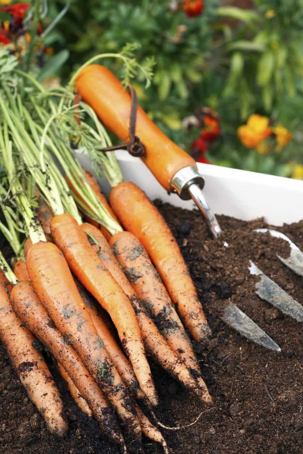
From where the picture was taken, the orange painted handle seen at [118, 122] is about 24.0 in away.
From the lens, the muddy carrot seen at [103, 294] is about 20.9 in away.
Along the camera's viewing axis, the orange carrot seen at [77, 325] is 20.1 in out.
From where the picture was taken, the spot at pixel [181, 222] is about 24.2 in away.
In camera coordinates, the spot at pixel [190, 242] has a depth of 23.4 in.
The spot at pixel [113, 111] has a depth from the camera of 24.0 in.
